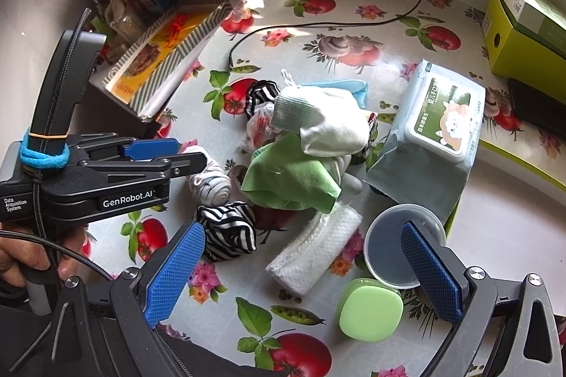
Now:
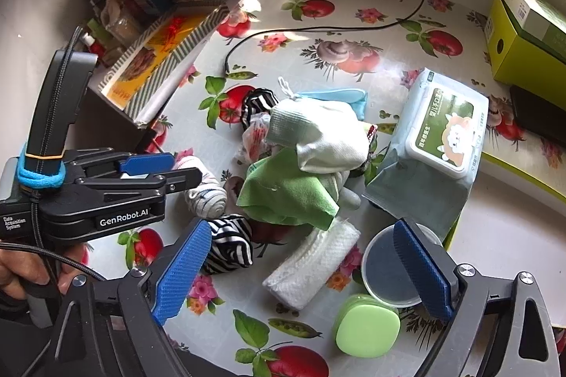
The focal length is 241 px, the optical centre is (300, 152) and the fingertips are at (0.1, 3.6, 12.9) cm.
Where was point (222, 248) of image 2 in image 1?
[225, 234]
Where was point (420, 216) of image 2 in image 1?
[421, 200]
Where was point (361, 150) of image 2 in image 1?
[361, 134]
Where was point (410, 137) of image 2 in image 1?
[409, 123]
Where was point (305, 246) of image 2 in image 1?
[308, 231]
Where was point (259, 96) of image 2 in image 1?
[263, 87]
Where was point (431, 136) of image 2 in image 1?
[430, 121]
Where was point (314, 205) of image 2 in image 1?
[317, 187]
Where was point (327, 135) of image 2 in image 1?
[329, 119]
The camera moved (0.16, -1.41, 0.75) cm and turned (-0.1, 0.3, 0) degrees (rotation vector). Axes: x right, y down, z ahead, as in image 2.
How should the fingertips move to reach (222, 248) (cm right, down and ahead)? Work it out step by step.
In image 1: (225, 234)
Lens distortion: too large to triangulate
Estimated depth: about 22.5 cm
Right of the camera: about -8.1 cm
Down from the camera: about 9.9 cm
From the fingertips = (right, down, depth) - fingertips = (-8.1, 9.9, 22.5) - (0.1, 3.6, 12.9) = (-8.2, 6.3, 9.6) cm
Between the fingers? no
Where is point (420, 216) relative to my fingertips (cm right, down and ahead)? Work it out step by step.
In image 1: (421, 200)
Lens distortion: too large to triangulate
Estimated depth: about 20.0 cm
Right of the camera: about 11.3 cm
Down from the camera: about 6.0 cm
From the fingertips = (right, down, depth) - fingertips = (11.3, 6.0, 20.0) - (0.1, 3.6, 12.9) = (11.2, 2.4, 7.1) cm
Between the fingers? no
